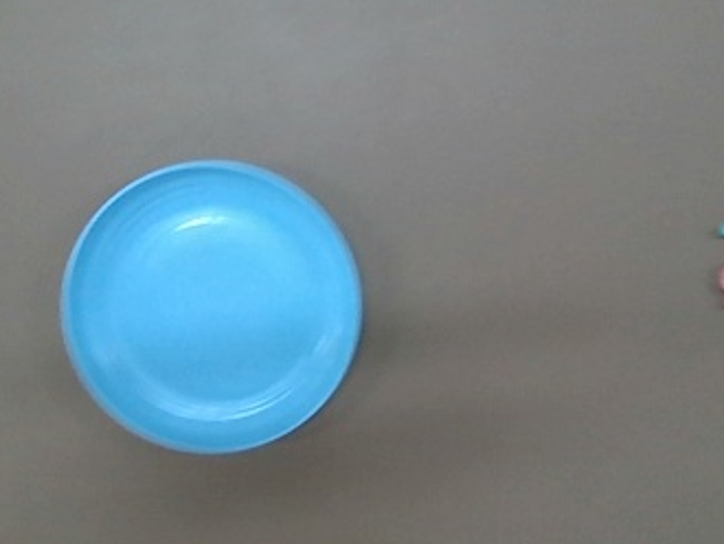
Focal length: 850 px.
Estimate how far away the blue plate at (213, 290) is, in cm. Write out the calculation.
True span ≈ 19.8 cm
Edges: (62, 308), (360, 308)
Span in the image = 360 - 62 = 298 px
Distance from the camera = focal length · true span / span in the image = 850 · 19.8 / 298 = 56.5 cm
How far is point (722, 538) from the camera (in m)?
0.623
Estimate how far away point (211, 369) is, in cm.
58.7
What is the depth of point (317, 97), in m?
0.575
